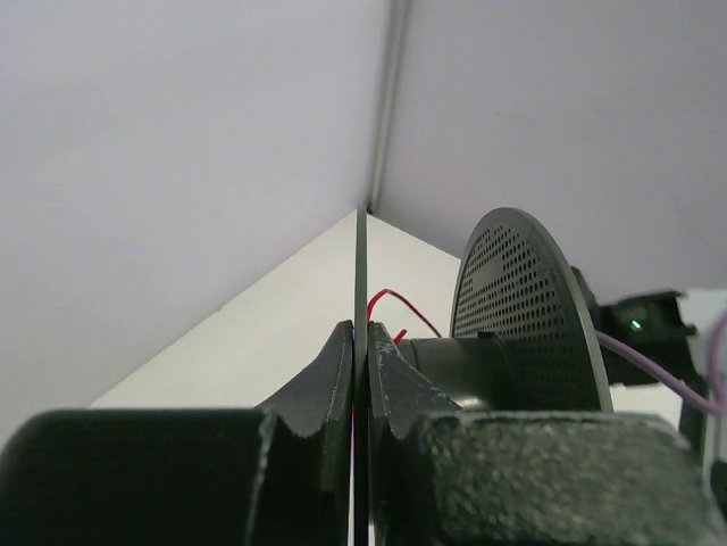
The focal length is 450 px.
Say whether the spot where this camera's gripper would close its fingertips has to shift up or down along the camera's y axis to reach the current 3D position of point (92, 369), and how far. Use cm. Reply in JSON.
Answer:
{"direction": "down", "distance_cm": 9.9}

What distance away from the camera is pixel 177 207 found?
0.57m

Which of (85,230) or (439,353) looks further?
(85,230)

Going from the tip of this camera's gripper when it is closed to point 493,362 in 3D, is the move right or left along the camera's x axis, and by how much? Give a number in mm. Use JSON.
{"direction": "right", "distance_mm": 55}

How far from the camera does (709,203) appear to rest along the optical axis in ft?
2.19

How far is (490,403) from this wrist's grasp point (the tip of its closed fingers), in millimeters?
64

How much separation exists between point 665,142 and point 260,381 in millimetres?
700

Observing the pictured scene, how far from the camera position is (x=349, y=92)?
77.8cm

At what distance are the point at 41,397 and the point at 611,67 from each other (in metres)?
0.88

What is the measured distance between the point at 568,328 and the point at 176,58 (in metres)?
0.50

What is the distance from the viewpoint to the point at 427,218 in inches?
38.41

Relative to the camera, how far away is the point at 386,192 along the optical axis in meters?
1.00

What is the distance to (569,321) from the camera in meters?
0.14

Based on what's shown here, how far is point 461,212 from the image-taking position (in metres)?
0.92

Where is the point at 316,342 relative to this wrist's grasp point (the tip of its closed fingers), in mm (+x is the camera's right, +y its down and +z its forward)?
(-79, 84, 572)

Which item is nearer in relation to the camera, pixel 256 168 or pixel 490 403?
pixel 490 403

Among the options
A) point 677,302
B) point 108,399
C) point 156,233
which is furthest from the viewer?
point 108,399

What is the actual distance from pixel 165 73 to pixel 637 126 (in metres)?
0.66

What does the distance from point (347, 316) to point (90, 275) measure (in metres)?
0.39

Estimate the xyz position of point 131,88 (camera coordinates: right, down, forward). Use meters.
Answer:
(-0.240, -0.196, 0.450)

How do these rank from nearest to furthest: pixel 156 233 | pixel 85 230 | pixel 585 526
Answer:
pixel 585 526, pixel 85 230, pixel 156 233

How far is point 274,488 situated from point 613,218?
84.7 cm

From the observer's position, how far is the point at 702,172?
651 mm

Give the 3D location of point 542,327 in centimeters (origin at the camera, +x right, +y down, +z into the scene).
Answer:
(6.3, 1.7, 15.9)

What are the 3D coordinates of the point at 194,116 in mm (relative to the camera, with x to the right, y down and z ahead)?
(-205, -196, 531)

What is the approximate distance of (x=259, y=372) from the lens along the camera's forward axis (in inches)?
26.39

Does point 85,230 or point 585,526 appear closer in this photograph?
point 585,526
